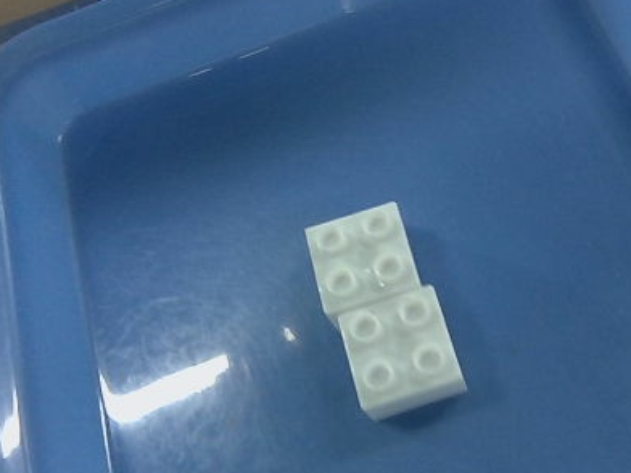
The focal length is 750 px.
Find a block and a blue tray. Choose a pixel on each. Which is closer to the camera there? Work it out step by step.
Block: at (404, 369), depth ≈ 22.3 cm
Blue tray: at (488, 47), depth ≈ 29.1 cm
Comparison: 22.3 < 29.1
Closer: block
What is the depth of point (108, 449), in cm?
25.0
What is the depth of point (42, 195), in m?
0.285
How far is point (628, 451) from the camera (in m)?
0.226
